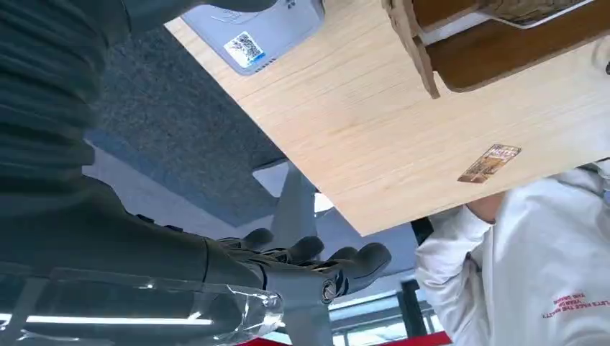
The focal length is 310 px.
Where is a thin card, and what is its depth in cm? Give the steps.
Pixel: (501, 153)
Edges: (467, 182), (509, 146)
Apparent size = sqrt((509 - 467)^2 + (182 - 146)^2) = 55 px
Real size ≈ 8.2 cm
Distance = focal length * real size / apparent size = 310 * 8.2 / 55 = 46.2 cm
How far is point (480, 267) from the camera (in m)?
0.846
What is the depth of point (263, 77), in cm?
29.5
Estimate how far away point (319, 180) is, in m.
0.440
